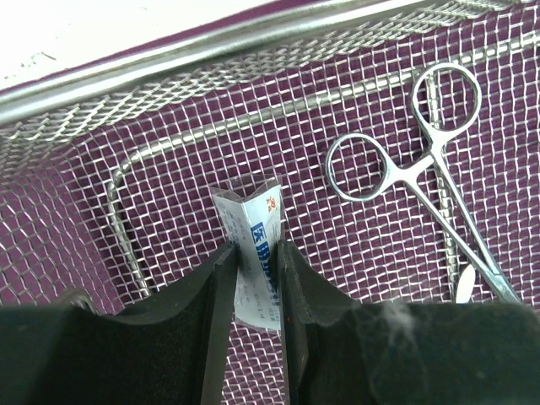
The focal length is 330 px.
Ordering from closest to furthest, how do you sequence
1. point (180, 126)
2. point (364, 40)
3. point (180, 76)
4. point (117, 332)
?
1. point (117, 332)
2. point (180, 76)
3. point (364, 40)
4. point (180, 126)

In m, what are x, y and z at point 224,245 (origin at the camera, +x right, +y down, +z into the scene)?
(-0.020, 0.016, 0.135)

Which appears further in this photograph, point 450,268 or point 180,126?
point 450,268

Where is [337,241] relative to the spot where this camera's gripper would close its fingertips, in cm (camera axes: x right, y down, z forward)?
(3.8, -0.2, 0.9)

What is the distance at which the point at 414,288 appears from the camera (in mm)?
167

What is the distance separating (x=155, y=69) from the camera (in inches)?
3.06

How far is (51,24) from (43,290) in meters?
0.10

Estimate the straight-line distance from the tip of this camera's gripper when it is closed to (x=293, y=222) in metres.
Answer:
0.02

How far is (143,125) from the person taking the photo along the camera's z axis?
141 mm

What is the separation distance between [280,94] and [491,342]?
125mm

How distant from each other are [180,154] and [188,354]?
3.88 inches

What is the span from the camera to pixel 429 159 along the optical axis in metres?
0.14

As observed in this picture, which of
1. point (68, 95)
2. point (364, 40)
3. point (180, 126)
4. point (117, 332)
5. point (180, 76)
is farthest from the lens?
point (180, 126)

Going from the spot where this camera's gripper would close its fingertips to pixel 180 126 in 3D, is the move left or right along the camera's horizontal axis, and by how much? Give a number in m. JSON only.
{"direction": "left", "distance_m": 0.033}

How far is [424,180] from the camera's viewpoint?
15.1 cm

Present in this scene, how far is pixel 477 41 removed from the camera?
134 mm

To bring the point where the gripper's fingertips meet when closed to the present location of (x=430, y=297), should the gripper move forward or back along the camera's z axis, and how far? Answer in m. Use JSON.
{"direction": "forward", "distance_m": 0.020}

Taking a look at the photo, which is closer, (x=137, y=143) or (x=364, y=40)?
(x=364, y=40)

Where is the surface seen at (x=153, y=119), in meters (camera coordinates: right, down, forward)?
(-0.051, -0.037, 0.141)

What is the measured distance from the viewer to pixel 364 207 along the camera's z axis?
0.506 feet

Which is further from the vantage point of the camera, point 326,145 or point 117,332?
point 326,145

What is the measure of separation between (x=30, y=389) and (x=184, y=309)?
45mm

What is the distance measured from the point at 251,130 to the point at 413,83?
7.1 centimetres

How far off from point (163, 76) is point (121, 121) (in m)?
0.07

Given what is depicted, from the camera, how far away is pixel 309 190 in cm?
15.1

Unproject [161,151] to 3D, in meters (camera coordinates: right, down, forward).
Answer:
(-0.049, -0.024, 0.145)

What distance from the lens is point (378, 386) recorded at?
0.03 m
